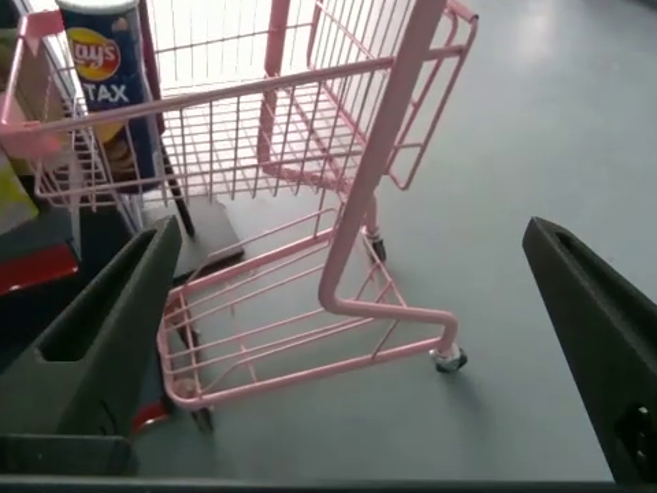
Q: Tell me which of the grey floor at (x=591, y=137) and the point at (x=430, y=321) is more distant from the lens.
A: grey floor at (x=591, y=137)
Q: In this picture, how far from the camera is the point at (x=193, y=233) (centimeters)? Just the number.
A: 132
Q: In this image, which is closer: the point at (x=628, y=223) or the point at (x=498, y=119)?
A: point at (x=628, y=223)
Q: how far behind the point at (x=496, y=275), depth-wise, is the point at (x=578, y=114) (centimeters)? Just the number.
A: 51
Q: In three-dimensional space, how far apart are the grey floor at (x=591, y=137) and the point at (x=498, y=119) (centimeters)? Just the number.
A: 33
